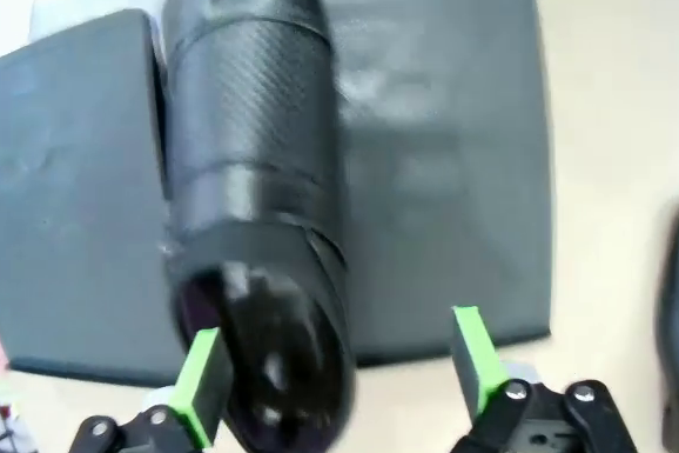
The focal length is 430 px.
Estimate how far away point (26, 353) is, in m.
0.278
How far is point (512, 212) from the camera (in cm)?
22.7
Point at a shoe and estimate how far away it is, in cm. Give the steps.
Location: (254, 133)
Edges: (169, 205), (339, 194)
Size in the image = sqrt((339 - 169)^2 + (205 - 194)^2) = 170 px
Real size: about 6.7 cm
Distance = focal length * real size / size in the image = 430 * 6.7 / 170 = 16.9 cm
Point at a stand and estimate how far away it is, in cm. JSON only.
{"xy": [448, 145], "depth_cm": 22.0}
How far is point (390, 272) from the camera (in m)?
0.239
